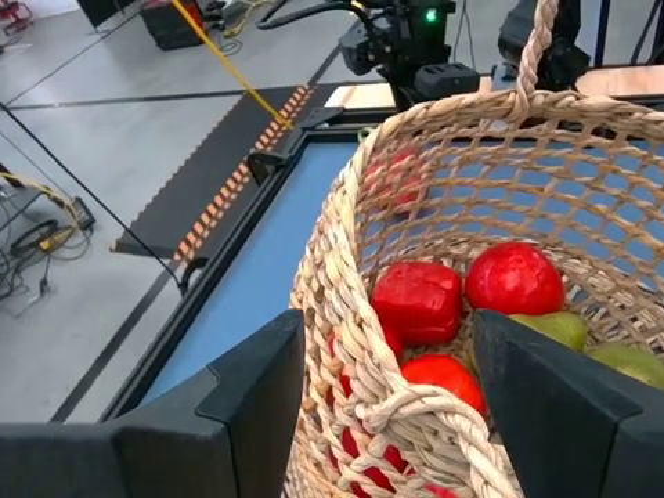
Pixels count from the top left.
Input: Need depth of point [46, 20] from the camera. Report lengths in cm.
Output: Somewhere near 548.6 centimeters.
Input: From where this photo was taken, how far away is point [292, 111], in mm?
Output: Point [292, 111] sits about 2592 millimeters away.
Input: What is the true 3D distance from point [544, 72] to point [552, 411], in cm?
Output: I'd say 56.8 centimeters.
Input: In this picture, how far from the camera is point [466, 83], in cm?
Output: Point [466, 83] sits about 42.7 centimeters away.
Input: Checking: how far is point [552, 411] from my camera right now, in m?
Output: It's 0.069 meters away.
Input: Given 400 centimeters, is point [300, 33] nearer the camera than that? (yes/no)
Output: yes
